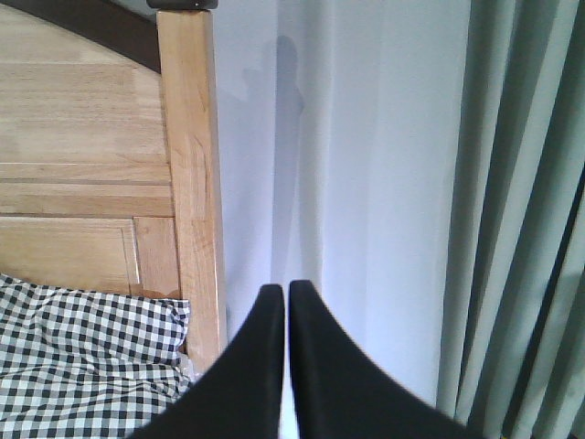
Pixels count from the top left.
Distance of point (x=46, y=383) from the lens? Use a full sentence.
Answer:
In this image, the depth of point (x=46, y=383) is roughly 24.1 inches.
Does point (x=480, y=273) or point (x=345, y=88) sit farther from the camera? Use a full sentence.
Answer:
Between point (x=480, y=273) and point (x=345, y=88), the more distant from the lens is point (x=480, y=273).
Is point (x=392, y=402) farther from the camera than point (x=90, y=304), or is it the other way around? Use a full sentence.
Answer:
From the camera's viewpoint, the farther of point (x=392, y=402) and point (x=90, y=304) is point (x=90, y=304).
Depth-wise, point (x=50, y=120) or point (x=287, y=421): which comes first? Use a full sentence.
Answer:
Of point (x=50, y=120) and point (x=287, y=421), the camera is closer to point (x=50, y=120).
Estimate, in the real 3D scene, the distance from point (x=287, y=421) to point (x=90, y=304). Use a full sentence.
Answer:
A string stretched from point (x=287, y=421) to point (x=90, y=304) would measure 16.6 inches.
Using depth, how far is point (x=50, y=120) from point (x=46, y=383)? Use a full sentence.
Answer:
As the crow flies, point (x=50, y=120) to point (x=46, y=383) is 14.2 inches.
